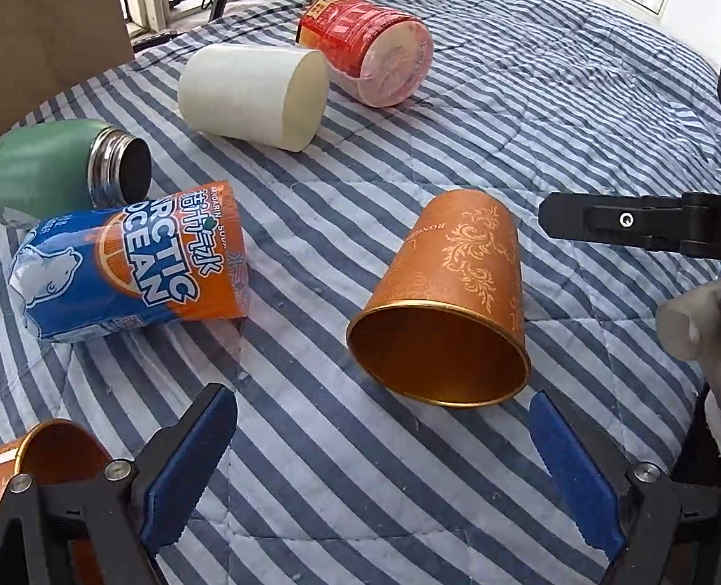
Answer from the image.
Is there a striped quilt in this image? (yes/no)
Yes
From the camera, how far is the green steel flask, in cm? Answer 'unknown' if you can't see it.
18.1
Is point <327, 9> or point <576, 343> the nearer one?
point <576, 343>
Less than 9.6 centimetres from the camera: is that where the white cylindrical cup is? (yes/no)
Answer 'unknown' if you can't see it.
No
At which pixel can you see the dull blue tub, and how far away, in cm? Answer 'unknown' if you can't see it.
unknown
